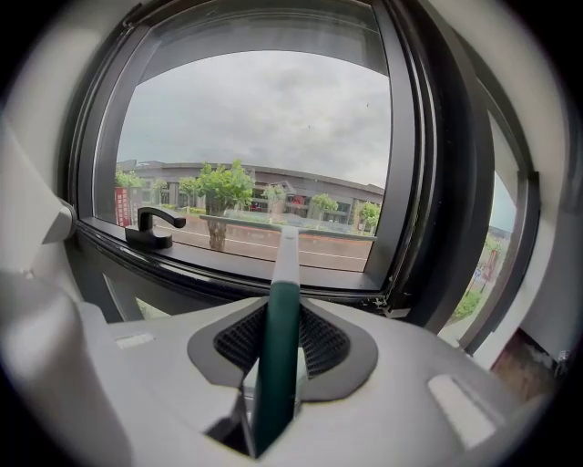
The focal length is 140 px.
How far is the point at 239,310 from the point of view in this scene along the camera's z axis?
0.071m

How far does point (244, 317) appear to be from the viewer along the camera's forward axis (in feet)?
0.219

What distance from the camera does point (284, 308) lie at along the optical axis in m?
0.086

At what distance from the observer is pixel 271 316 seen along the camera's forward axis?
3.25 inches

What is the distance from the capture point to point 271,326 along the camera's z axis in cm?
7.9

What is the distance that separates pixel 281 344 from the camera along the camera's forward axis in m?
0.072

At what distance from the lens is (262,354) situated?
0.070 metres
